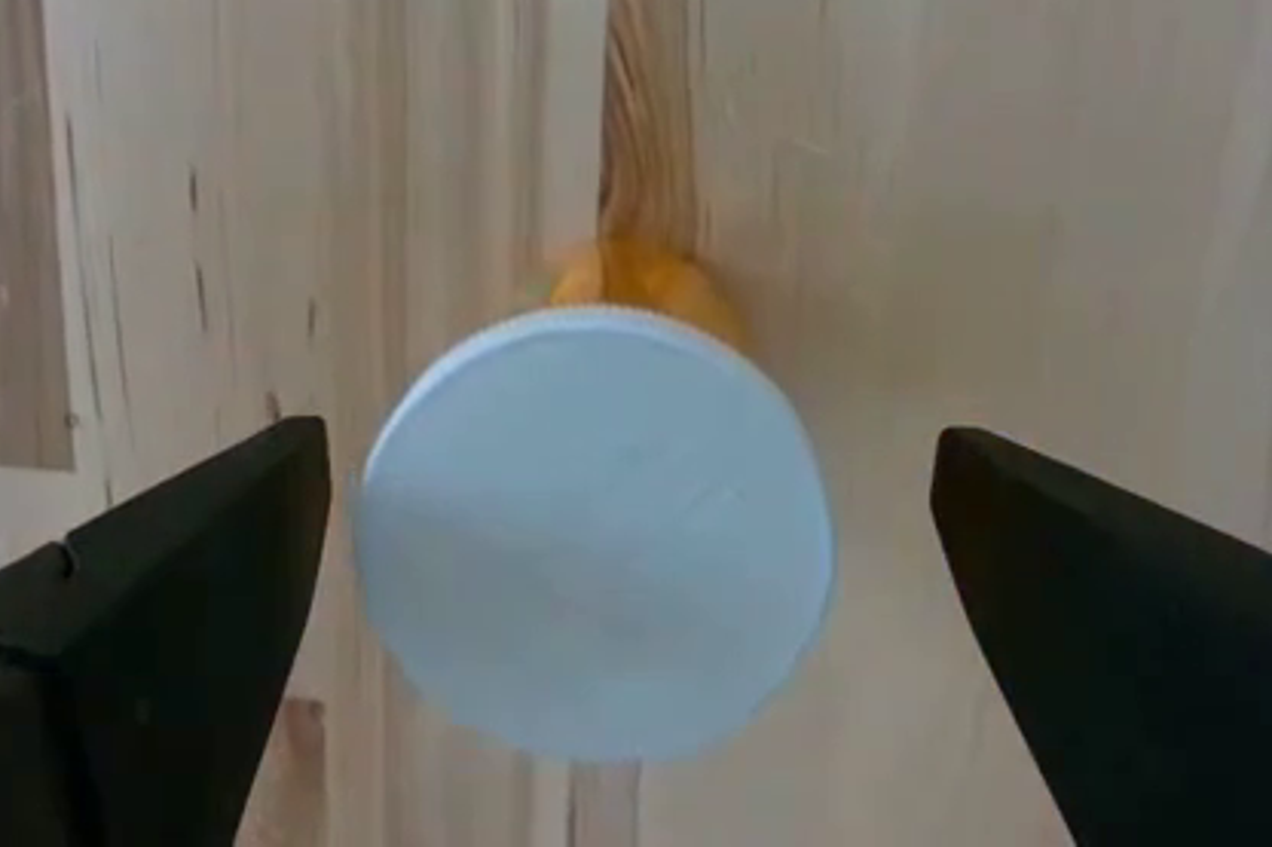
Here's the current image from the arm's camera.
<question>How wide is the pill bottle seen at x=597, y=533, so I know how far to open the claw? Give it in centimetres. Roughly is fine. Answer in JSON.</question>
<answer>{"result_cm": 4}</answer>
